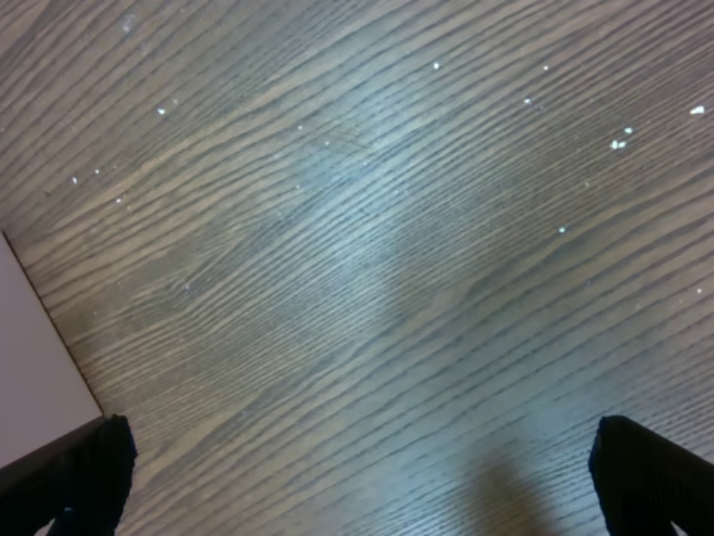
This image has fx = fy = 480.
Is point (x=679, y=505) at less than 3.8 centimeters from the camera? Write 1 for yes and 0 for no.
0

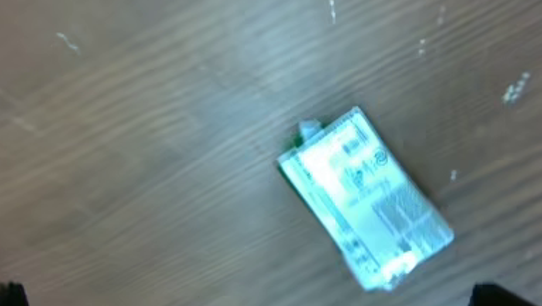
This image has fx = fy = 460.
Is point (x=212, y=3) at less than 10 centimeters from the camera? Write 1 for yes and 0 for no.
0

